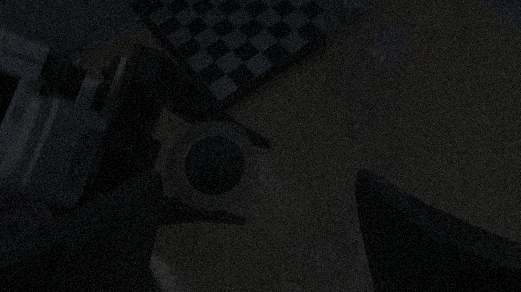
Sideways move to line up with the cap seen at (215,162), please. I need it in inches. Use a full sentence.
Lining my fingers up with the cap seen at (215,162) takes a sideways move of 0.9 in left.
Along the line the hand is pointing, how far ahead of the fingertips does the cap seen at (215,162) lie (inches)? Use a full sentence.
Only counting the approach direction, the cap seen at (215,162) is forward of the fingertip plane by 1.7 in.
